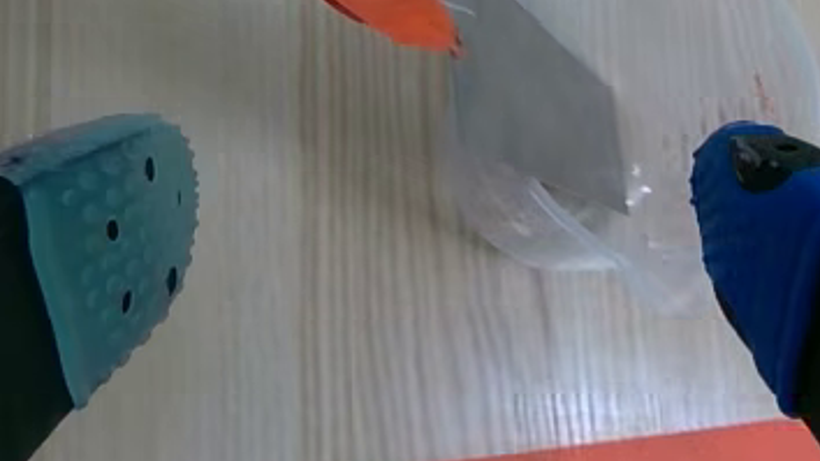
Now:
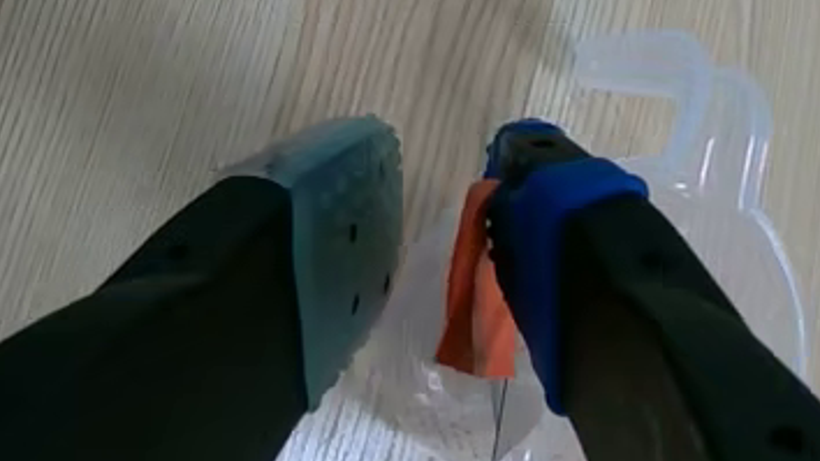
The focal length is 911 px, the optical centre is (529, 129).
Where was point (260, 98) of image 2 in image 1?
[282, 11]
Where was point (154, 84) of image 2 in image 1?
[190, 25]
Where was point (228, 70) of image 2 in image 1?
out of view
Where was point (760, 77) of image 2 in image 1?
out of view
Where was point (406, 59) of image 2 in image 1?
out of view
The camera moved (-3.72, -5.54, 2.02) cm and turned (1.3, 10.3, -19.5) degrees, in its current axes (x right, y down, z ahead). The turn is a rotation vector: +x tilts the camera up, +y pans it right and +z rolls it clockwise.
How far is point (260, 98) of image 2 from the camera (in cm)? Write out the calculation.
Same point in image 1: (282, 11)
Lens distortion: small
With the camera's turn undone = (282, 11) rotated by (-1.3, -10.3, 19.5) degrees = (155, -84)
Parallax in y = -84 − 98 = -182 px
Pixels from centre = -84 − 129 = -213 px
Depth = (focal length × move down − pixels from centre × move ahead) / parallax = (911 × (-5.54) − (-213) × 2.02) / (-182) = (-5046.94 − (-430.26)) / (-182) = -4616.68 / (-182) = 25.4 cm
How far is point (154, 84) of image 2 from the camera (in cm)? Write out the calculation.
Same point in image 1: (190, 25)
Lens distortion: small
With the camera's turn undone = (190, 25) rotated by (-1.3, -10.3, 19.5) degrees = (50, -107)
Parallax in y = -107 − 84 = -191 px
Pixels from centre = -107 − 129 = -236 px
Depth = (focal length × move down − pixels from centre × move ahead) / parallax = (911 × (-5.54) − (-236) × 2.02) / (-191) = (-5046.94 − (-476.72)) / (-191) = -4570.22 / (-191) = 23.9 cm
